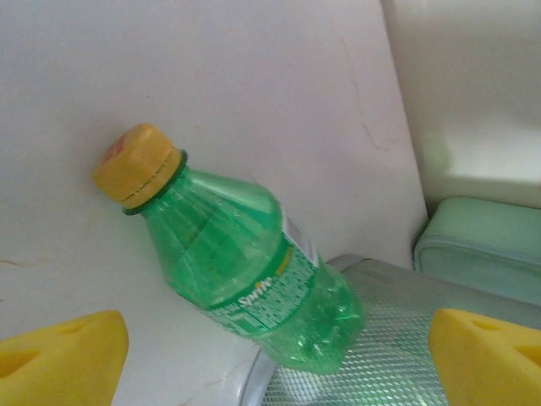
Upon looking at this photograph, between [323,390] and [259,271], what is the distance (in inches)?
4.35

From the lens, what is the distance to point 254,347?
0.737ft

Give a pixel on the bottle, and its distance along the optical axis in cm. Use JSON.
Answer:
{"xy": [245, 271], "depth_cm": 12.5}

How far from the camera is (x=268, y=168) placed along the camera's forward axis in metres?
0.20

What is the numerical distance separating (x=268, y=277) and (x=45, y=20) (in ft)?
0.39

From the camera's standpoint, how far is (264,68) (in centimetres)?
18.1

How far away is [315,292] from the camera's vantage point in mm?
152

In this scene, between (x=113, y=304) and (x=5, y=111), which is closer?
(x=5, y=111)

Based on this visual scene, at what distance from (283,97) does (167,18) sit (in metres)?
0.08

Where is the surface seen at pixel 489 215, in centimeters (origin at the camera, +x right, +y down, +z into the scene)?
(25.0, 1.5, 37.6)

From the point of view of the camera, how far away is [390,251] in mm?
367

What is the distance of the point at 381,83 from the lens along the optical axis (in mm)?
280

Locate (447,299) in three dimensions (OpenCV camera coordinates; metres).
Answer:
(0.117, 0.064, 0.218)

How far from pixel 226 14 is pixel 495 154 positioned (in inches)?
12.40

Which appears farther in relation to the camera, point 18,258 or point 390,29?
point 390,29

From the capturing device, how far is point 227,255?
12.5 centimetres

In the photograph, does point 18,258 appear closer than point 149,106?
Yes

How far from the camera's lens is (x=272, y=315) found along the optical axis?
0.454ft
